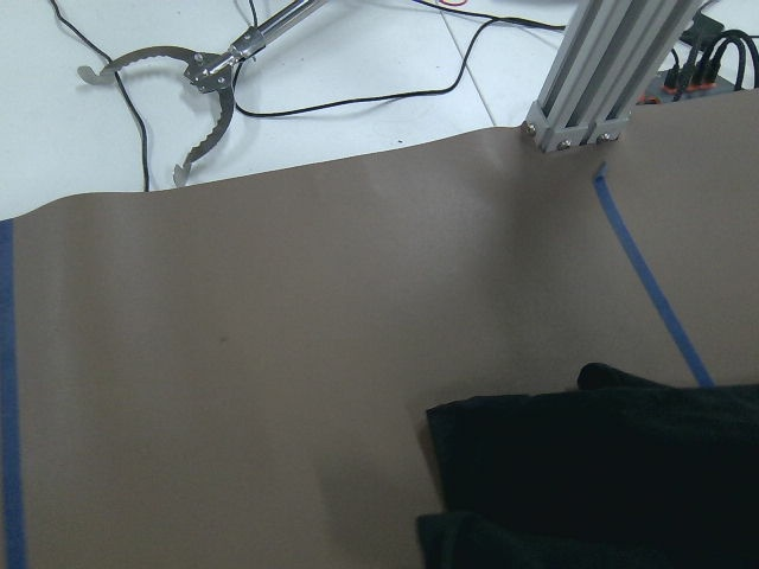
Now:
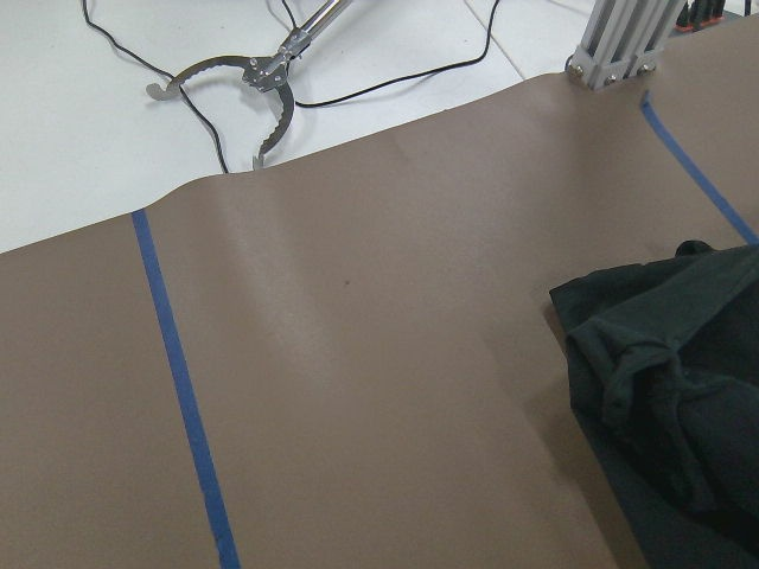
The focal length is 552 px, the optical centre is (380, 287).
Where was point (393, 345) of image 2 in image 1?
[257, 423]
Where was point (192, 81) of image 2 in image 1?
[131, 68]
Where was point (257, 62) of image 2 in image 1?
[203, 58]
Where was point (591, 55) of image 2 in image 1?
[545, 115]
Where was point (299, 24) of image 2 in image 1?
[260, 22]
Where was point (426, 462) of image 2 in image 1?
out of view
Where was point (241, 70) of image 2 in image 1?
[185, 65]
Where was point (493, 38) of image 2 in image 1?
[469, 69]
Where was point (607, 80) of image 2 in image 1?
[561, 144]
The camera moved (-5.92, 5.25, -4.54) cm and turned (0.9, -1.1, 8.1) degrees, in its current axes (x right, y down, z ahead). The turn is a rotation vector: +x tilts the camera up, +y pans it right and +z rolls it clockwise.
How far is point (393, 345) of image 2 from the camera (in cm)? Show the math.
In image 1: (257, 423)
Lens distortion: small
With the camera's turn undone = (257, 423) rotated by (-0.9, 1.1, -8.1) degrees = (289, 447)
Shift in x = 289 - 393 = -104 px
Pixels from centre = 289 - 380 = -91 px
Depth = (focal length * move right - pixels from centre * move ahead) / shift = (552 * (-5.92) - (-91) * (-4.54)) / (-104) = (-3267.84 - 413.14) / (-104) = -3680.98 / (-104) = 35.4 cm
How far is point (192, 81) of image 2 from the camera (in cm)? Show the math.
In image 1: (131, 68)
Lens distortion: small
With the camera's turn undone = (131, 68) rotated by (-0.9, 1.1, -8.1) degrees = (118, 116)
Shift in x = 118 - 192 = -74 px
Pixels from centre = 118 - 380 = -262 px
Depth = (focal length * move right - pixels from centre * move ahead) / shift = (552 * (-5.92) - (-262) * (-4.54)) / (-74) = (-3267.84 - 1189.48) / (-74) = -4457.32 / (-74) = 60.2 cm
